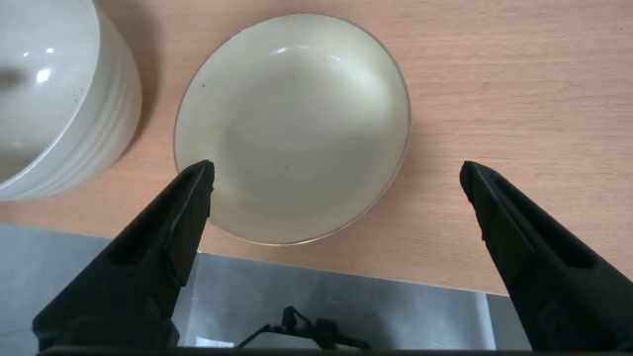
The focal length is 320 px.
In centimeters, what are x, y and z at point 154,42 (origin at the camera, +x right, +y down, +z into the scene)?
(-14.2, -11.9, 28.2)

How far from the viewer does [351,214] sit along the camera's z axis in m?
0.190

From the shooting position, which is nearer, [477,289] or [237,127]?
[477,289]

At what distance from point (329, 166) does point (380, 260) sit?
0.066m

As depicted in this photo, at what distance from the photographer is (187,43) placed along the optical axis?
27.4 centimetres

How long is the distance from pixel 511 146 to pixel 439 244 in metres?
0.072

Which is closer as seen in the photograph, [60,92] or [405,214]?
[405,214]

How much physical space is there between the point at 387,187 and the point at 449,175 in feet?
0.126

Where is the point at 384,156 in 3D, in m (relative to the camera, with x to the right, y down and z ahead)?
(0.042, -0.013, 0.203)

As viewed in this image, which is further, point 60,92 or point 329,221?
point 60,92

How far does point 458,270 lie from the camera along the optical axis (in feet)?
0.580

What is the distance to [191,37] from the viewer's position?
0.275 meters

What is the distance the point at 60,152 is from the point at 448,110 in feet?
0.741

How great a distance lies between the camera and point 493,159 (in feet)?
0.622

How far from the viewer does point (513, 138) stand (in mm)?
190

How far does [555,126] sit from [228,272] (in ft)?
0.718

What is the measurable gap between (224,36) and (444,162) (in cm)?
20.1

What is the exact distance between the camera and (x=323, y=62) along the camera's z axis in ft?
0.741

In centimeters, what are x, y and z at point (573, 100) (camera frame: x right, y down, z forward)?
(15.0, -4.5, 18.9)

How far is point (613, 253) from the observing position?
0.163 metres

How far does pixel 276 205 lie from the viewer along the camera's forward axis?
0.686 feet
